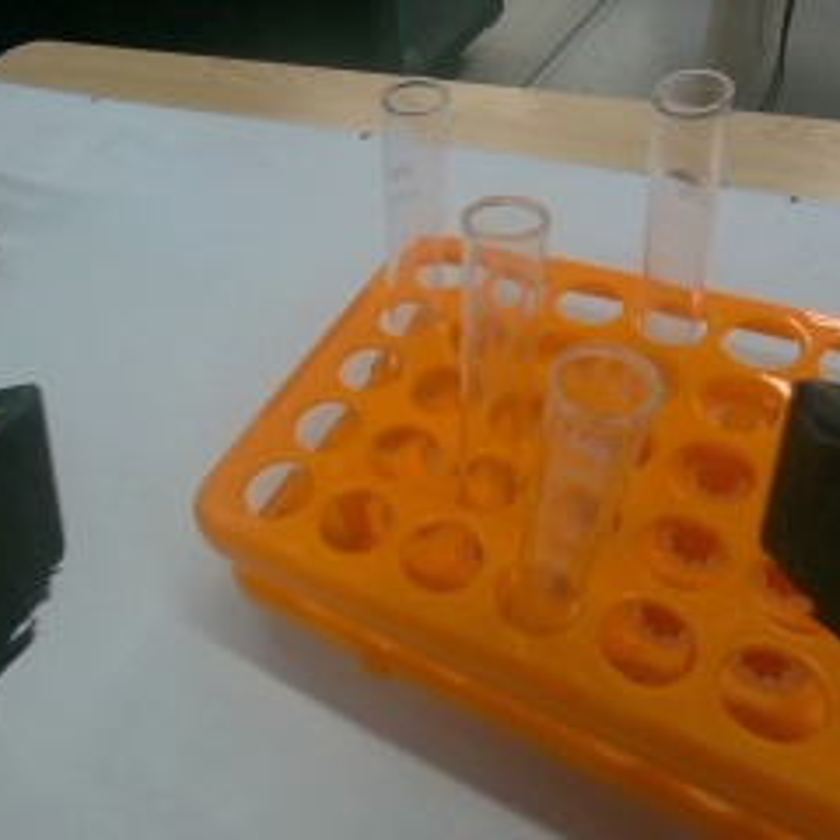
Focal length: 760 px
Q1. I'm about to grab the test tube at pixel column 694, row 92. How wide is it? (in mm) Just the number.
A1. 14

